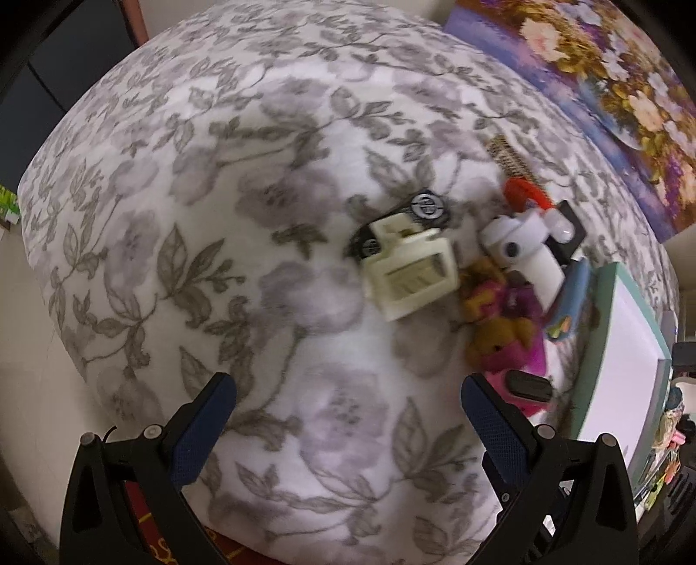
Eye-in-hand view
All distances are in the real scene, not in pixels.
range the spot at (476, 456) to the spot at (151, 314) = 26 cm.
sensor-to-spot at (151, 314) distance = 15 cm.
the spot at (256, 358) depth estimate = 16 cm.
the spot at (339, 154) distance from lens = 19 cm.
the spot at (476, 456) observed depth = 16 cm.
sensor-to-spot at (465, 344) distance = 17 cm.
